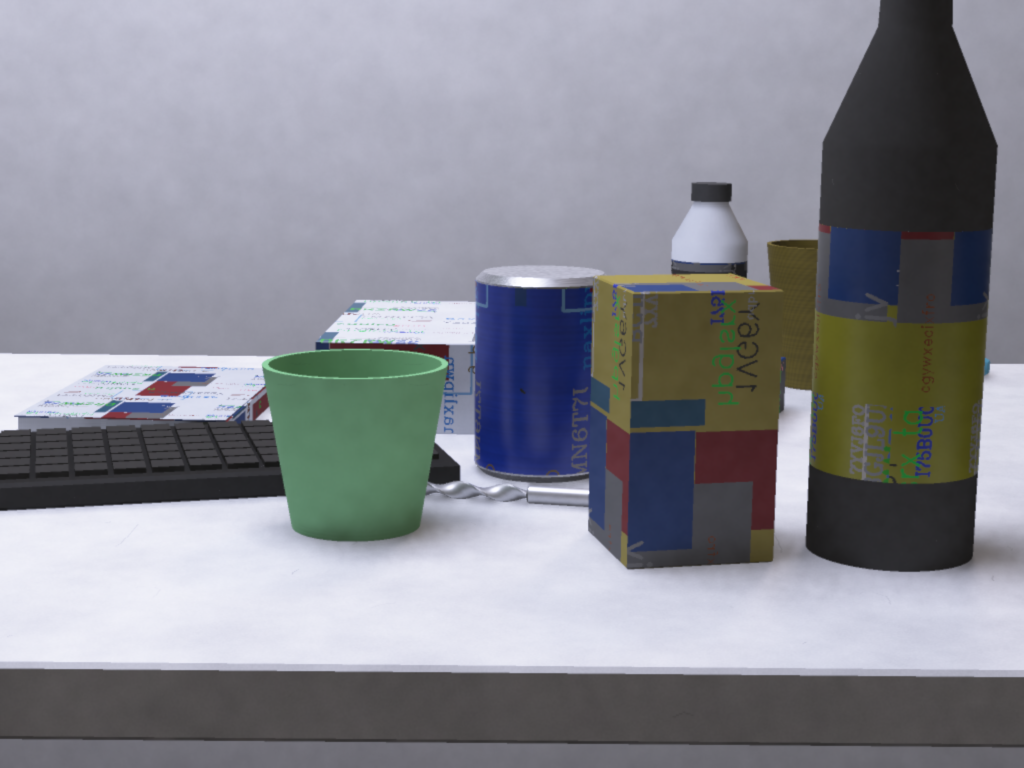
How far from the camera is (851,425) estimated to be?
2.450 ft

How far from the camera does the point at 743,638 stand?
65.5 cm

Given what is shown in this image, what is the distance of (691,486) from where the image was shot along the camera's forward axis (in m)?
0.746

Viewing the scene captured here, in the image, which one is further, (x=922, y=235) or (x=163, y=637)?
(x=922, y=235)

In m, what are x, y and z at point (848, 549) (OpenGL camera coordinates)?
(0.150, -0.074, -0.756)

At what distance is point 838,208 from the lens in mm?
741

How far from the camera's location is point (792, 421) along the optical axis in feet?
3.558

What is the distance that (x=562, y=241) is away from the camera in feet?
5.378

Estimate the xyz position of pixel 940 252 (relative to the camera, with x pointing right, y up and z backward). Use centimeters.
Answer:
(18.3, 5.6, -72.4)

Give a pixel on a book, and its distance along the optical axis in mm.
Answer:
[151,398], 1054 mm

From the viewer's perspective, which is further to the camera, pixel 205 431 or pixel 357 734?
pixel 205 431

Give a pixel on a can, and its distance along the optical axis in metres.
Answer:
(533, 372), 0.894 metres

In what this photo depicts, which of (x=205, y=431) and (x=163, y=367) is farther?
(x=163, y=367)

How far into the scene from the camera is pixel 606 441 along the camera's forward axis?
0.772 meters

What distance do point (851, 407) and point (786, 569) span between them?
7.7cm

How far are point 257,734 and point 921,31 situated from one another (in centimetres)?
40.3

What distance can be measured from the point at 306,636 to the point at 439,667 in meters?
0.061

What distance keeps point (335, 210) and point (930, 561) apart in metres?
0.983

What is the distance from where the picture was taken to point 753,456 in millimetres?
750
